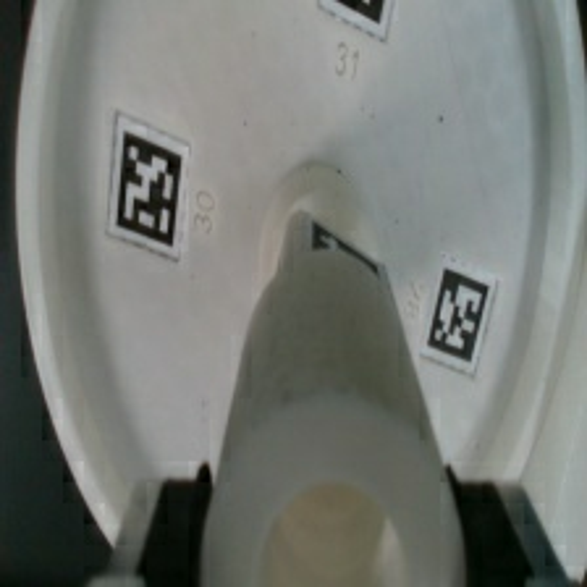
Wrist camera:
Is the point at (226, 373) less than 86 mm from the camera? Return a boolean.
false

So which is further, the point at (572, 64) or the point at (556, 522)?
the point at (556, 522)

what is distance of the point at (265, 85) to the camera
146 mm

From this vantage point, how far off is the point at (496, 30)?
149 mm

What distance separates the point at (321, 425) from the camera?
66 mm

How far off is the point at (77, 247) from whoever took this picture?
150 mm

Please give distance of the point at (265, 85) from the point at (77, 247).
76 mm

